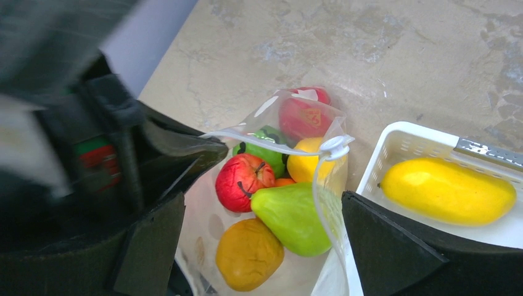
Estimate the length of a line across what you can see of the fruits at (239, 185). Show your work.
Actual size ≈ 6.8 cm
Opposite edges: (221, 204), (264, 160)
Size in the image = sqrt((264 - 221)^2 + (204 - 160)^2) = 62 px
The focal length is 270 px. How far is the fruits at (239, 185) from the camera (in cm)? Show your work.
Distance = focal length * actual size / size in the image = 270 * 6.8 / 62 = 29.6 cm
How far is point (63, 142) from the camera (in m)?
0.071
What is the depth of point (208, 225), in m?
0.436
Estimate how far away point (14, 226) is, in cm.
8.4
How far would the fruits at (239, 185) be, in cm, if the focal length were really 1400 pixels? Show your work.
Distance = focal length * actual size / size in the image = 1400 * 6.8 / 62 = 153.5 cm
